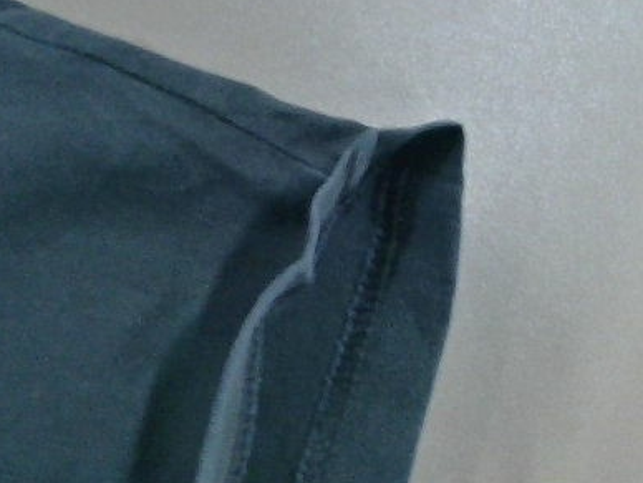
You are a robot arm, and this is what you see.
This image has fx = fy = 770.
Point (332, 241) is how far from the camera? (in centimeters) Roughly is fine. 16 cm
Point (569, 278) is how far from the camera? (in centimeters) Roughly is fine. 19 cm
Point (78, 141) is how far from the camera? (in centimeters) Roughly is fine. 16 cm
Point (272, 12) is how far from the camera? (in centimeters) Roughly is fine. 18 cm
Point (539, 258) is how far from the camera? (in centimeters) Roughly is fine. 19 cm
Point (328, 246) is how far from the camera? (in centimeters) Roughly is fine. 16 cm
